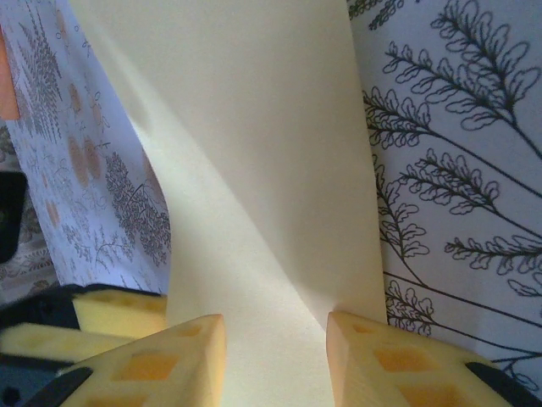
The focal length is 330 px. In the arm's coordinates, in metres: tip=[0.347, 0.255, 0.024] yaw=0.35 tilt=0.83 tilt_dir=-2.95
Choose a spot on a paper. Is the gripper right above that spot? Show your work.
Paper: pixel (240, 92)
Where the gripper would land: (305, 311)
Gap right in the picture ≈ -0.023 m
Gap up in the picture ≈ 0.064 m
Picture right, in the arm's axes = (cos(yaw), sin(yaw)) = (cos(0.35), sin(0.35)) = (0.939, 0.343)
Picture up, in the arm's axes = (-sin(yaw), cos(yaw)) = (-0.343, 0.939)
Move = gap right × picture right + gap up × picture up = -0.023 × (0.939, 0.343) + 0.064 × (-0.343, 0.939) = (-0.044, 0.052) m
Target = tip + move = (0.347, 0.255) + (-0.044, 0.052) = (0.303, 0.307) m
Length of the move = √((-0.044)² + 0.052²) = 0.068 m
Lined up (within 0.02 m)? 0.068 ≥ 0.02, so no
